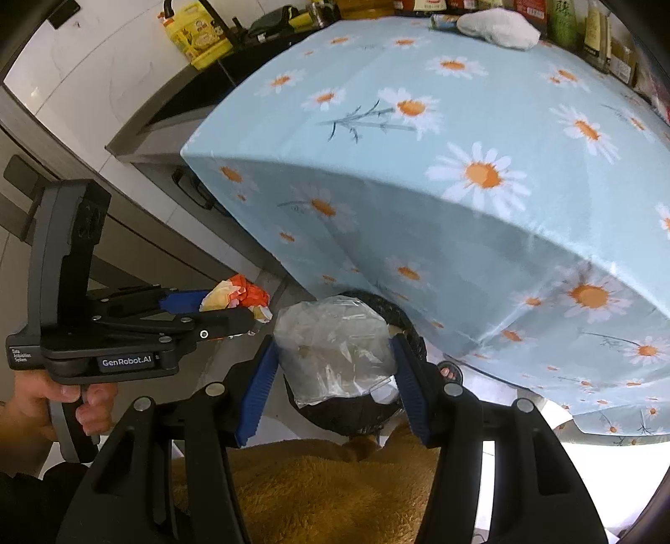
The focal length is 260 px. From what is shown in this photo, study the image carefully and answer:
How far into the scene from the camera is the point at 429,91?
145 mm

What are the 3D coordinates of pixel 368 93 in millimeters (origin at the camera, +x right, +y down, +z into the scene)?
(29, -145, 162)

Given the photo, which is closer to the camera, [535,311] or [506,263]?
[506,263]

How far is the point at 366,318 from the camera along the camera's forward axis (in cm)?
11.4

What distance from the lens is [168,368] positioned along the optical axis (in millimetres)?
101

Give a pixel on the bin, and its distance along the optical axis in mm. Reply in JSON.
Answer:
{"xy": [401, 322], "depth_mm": 425}

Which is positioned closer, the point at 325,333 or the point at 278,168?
the point at 325,333

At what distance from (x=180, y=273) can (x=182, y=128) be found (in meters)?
0.67

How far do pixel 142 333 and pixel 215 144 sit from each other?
0.608 ft

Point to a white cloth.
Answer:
(498, 27)

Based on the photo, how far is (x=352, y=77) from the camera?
181 millimetres

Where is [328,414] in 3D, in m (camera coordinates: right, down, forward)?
(-0.006, 0.244, 0.413)

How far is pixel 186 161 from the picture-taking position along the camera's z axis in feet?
0.78

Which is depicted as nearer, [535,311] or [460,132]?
[460,132]

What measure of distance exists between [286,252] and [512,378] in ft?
1.58

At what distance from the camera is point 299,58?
24.4 cm

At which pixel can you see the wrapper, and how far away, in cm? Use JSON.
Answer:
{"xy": [238, 297], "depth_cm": 17.0}

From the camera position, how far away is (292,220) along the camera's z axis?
27.1 centimetres

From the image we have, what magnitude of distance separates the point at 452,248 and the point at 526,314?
9.2 cm

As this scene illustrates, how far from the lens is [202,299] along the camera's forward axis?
0.19 metres

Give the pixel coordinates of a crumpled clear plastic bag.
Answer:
(335,347)
